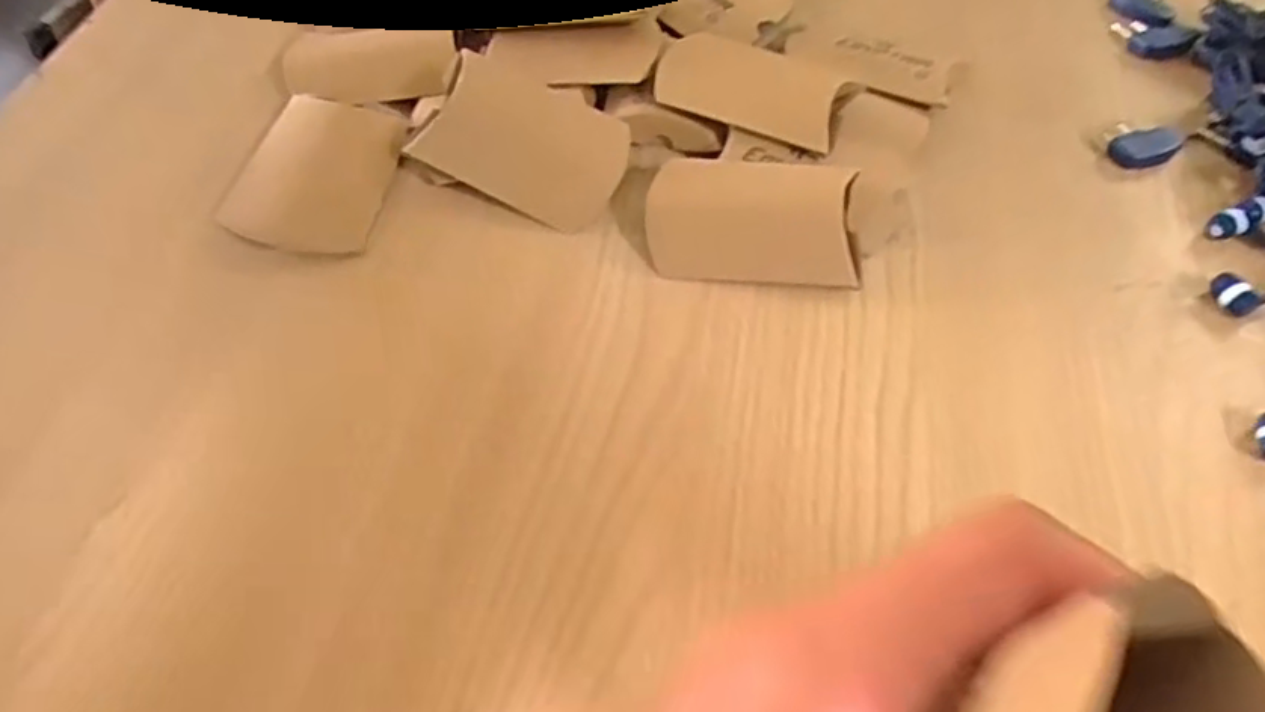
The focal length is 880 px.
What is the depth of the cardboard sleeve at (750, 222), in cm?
36.7
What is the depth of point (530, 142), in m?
0.379
